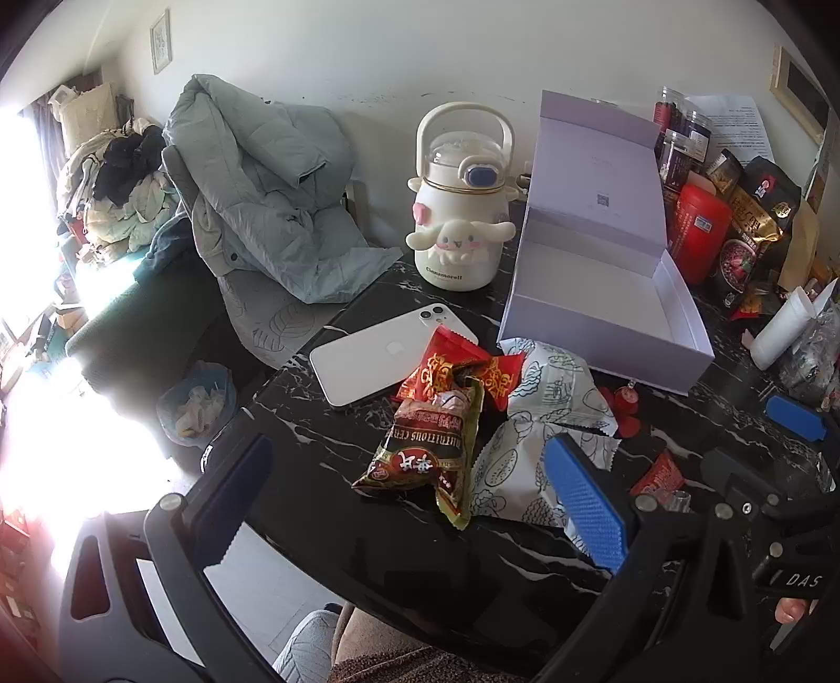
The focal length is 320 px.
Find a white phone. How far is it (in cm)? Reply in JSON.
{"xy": [354, 366], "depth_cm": 27.6}
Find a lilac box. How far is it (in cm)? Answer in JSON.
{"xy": [599, 288], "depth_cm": 36.5}
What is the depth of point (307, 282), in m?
0.723
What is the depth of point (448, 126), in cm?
67.0
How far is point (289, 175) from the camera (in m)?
0.651
